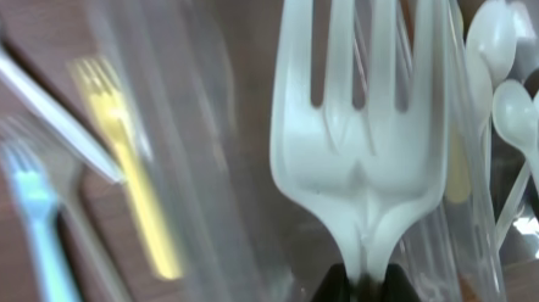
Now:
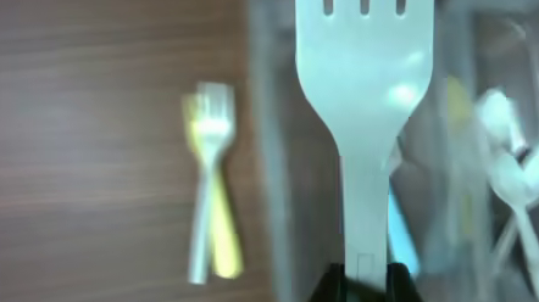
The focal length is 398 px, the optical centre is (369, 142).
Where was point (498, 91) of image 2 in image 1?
[499, 0]
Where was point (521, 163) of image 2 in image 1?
[533, 96]
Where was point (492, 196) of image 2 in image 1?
[495, 140]
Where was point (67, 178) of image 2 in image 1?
out of view
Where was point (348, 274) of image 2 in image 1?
on the gripper
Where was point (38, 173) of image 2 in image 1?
out of view
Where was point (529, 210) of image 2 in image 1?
out of view
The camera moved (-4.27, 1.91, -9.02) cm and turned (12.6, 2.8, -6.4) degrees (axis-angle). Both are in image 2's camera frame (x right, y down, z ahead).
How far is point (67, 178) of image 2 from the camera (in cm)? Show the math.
Match in image 1: out of view, so can't triangulate
Depth ≈ 32.6 cm
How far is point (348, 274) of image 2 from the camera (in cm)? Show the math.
Match in image 1: it moves with the camera, so can't triangulate
Depth ≈ 9.1 cm
